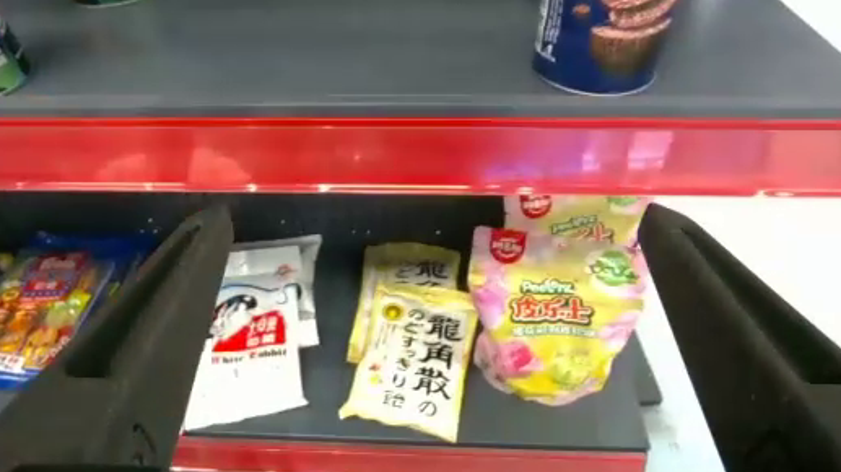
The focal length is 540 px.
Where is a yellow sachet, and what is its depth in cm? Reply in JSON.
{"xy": [410, 376], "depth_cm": 62.0}
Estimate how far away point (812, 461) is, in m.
0.07
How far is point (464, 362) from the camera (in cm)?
63.9
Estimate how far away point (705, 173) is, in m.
0.28
